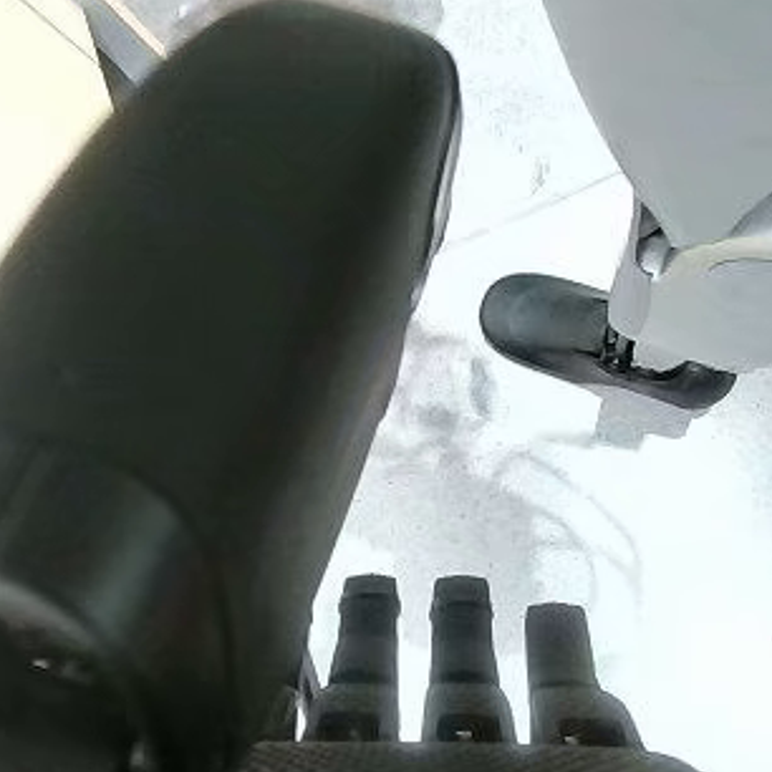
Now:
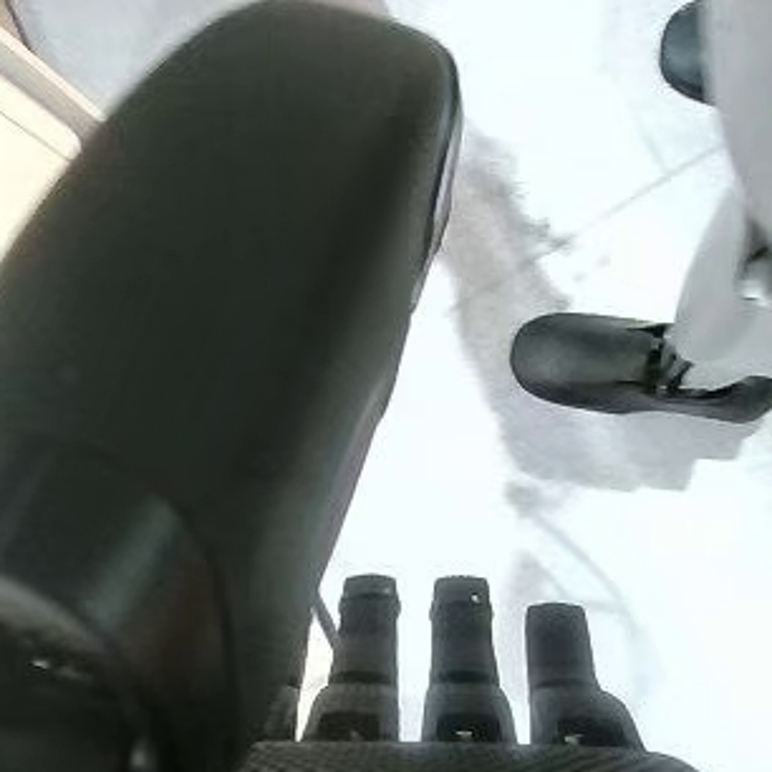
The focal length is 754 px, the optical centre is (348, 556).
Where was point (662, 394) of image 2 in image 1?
[615, 369]
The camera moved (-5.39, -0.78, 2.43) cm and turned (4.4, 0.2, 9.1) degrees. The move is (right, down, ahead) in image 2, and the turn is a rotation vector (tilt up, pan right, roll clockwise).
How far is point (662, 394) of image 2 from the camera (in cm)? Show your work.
Same point in image 1: (615, 369)
Lens distortion: small
Corrected for the turn = (615, 369) rotated by (-4.4, -0.2, -9.1) degrees = (580, 391)
Parallax in x = 580 − 662 = -82 px
Pixels from centre = 580 − 348 = 232 px
Depth = (focal length × move right − pixels from centre × move ahead) ÷ parallax = (754 × (-5.39) − 232 × 2.43) ÷ (-82) = (-4064.06 − 563.76) ÷ (-82) = -4627.82 ÷ (-82) = 56.4 cm
